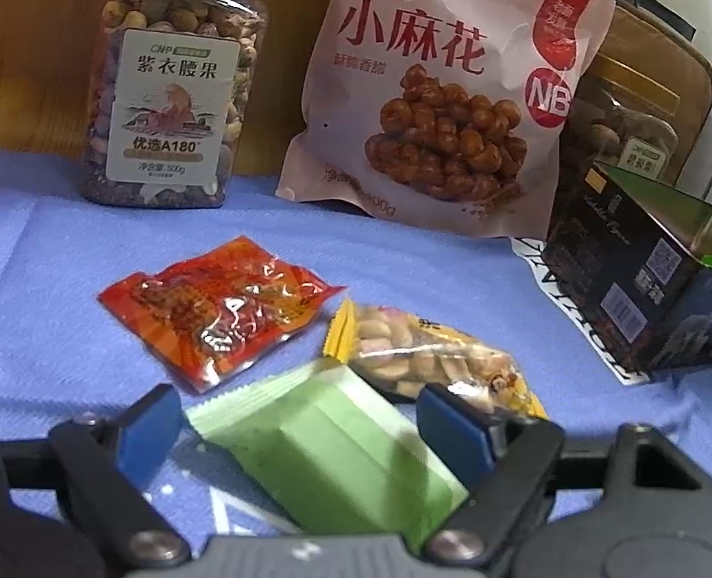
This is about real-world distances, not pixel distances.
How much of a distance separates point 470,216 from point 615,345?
0.449ft

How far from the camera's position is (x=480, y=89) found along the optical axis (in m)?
0.313

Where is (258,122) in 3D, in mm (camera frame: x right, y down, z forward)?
(-70, -122, 356)

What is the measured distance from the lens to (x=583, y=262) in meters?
0.328

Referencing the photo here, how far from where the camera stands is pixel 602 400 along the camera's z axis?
0.232 meters

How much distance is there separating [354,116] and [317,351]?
0.584 ft

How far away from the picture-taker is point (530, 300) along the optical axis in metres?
0.320

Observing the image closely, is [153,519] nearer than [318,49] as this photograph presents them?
Yes

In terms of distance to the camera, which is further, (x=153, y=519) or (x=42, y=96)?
(x=42, y=96)

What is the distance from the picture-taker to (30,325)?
169mm

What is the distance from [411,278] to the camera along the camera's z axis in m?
0.296

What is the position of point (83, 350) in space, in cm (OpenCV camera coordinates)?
(-10.1, 2.4, 17.0)

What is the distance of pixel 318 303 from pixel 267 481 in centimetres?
10.1

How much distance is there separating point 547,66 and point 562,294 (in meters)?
0.163

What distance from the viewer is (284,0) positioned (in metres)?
0.315

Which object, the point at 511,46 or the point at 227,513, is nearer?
the point at 227,513

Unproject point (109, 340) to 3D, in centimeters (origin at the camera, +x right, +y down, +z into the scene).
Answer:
(-9.4, 2.1, 18.0)

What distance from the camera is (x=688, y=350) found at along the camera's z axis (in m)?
0.296

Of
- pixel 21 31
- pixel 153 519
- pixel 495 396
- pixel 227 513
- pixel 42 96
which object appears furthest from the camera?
pixel 42 96

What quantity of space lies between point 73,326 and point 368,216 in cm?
21.1

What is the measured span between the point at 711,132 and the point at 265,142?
22.64 inches

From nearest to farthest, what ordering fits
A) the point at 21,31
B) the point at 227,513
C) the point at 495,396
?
the point at 227,513, the point at 495,396, the point at 21,31

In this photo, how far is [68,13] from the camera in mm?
266
